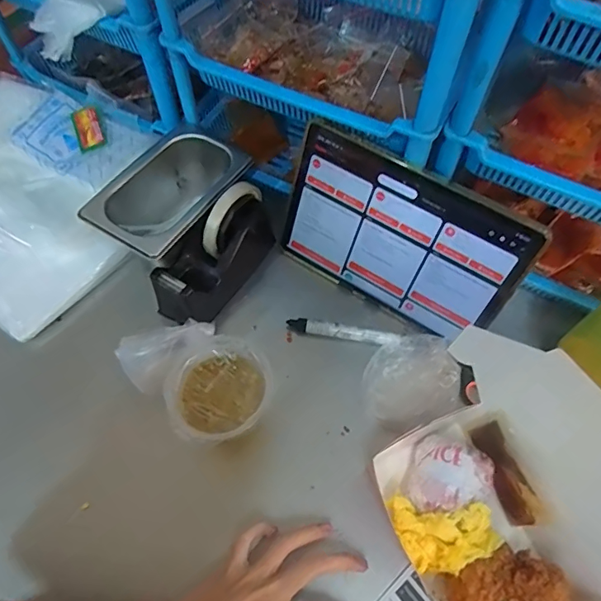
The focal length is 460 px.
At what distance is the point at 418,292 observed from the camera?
50.6 cm

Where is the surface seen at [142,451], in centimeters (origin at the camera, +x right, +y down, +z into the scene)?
(-15.5, 14.9, 45.6)

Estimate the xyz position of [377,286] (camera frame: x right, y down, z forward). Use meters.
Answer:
(0.088, -0.016, 0.530)

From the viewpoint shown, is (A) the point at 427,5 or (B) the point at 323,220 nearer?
(A) the point at 427,5

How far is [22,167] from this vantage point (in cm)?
58.3

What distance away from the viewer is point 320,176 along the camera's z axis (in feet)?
1.621

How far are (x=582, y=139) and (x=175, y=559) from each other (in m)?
0.557

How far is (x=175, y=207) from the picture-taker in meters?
0.587

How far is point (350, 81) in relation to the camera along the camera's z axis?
1.619 feet

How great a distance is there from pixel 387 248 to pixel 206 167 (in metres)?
0.254

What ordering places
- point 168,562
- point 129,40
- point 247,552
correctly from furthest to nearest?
point 129,40, point 168,562, point 247,552

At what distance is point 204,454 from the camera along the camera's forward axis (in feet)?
1.547

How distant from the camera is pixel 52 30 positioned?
0.515 metres

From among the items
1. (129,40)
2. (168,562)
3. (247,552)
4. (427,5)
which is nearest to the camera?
(427,5)

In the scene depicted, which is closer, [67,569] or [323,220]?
[67,569]

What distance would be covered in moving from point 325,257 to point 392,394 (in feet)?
0.571

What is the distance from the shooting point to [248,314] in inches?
22.34

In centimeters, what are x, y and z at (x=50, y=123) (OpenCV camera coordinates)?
(-33.5, -23.8, 62.3)

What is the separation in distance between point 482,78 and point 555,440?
296 mm

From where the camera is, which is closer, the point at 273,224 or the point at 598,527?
the point at 598,527

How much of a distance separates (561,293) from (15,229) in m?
0.626

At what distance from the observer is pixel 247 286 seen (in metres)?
0.558

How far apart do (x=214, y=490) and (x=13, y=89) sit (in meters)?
0.601
